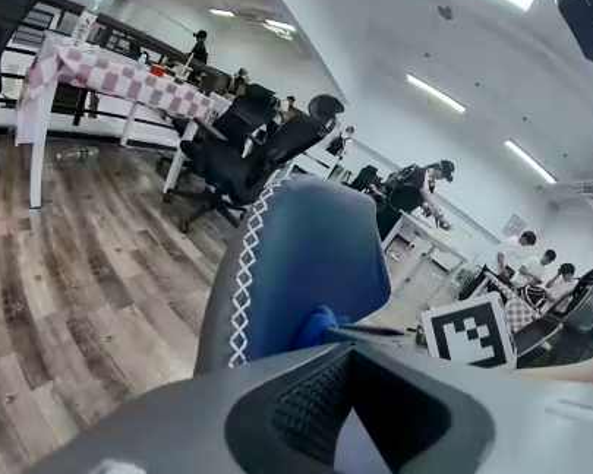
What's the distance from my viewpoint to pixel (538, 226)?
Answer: 130.9 in
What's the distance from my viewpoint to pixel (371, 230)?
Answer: 13.8 in
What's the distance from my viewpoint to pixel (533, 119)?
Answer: 82.9 in
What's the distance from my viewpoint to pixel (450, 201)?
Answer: 165.4 in
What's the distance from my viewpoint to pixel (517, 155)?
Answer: 125.7 in
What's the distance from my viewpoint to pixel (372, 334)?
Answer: 8.3 in
